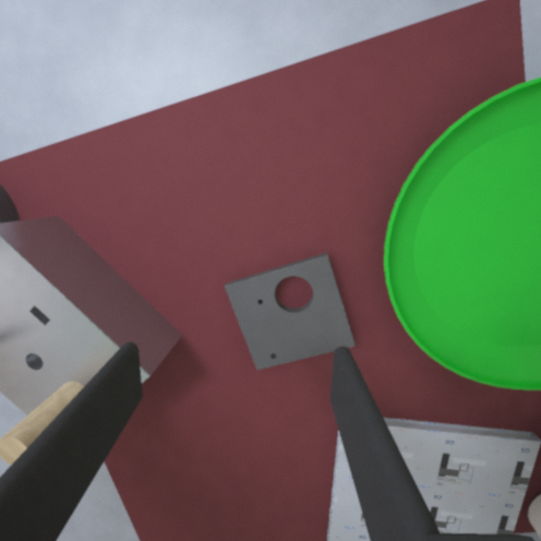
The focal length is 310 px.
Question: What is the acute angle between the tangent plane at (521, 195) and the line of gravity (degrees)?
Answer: about 90°

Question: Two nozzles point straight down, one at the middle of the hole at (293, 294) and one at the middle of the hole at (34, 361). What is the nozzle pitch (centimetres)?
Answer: about 17.9 centimetres

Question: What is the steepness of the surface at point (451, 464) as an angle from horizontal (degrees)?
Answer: about 0°

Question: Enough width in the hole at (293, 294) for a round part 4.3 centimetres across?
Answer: no

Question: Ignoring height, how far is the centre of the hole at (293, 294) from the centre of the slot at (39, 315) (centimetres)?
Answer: about 16.4 centimetres

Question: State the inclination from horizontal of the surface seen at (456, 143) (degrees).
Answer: about 27°

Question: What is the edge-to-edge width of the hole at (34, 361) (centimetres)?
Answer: about 1.3 centimetres

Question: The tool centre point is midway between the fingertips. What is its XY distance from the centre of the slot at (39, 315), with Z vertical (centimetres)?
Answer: about 14.8 centimetres

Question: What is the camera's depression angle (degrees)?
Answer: about 73°

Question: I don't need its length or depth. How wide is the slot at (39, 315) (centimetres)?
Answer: about 0.6 centimetres

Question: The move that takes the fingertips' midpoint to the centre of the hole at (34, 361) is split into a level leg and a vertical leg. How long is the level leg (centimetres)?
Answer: about 16.7 centimetres

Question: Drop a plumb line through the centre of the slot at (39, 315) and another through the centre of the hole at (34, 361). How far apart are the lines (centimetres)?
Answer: about 3.6 centimetres

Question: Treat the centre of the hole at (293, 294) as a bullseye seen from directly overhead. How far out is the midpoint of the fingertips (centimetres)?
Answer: about 2.4 centimetres

